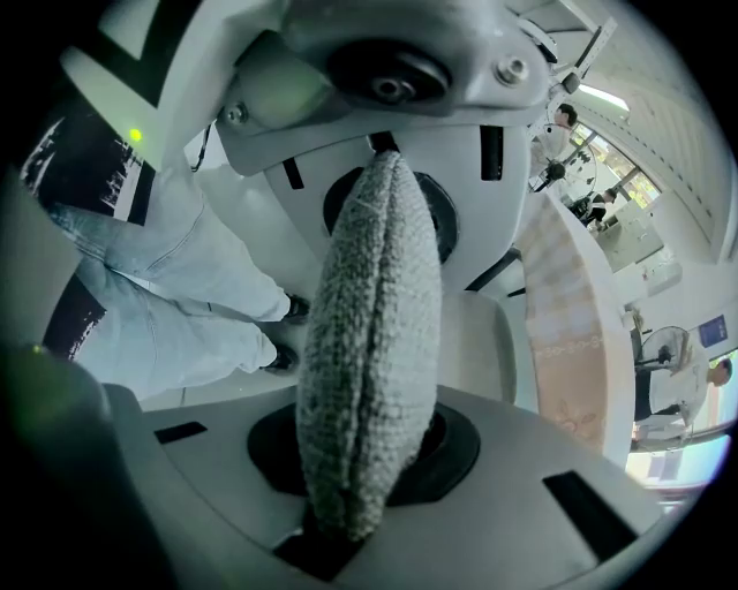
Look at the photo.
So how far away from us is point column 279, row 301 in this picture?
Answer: 70.5 centimetres or so.
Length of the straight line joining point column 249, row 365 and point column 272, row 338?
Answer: Best guess: 23.5 centimetres.
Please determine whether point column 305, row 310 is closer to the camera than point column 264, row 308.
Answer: No
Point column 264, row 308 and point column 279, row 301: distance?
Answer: That's roughly 7.6 centimetres.
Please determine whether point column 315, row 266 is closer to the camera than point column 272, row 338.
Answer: No
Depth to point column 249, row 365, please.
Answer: I'd estimate 57.4 centimetres.
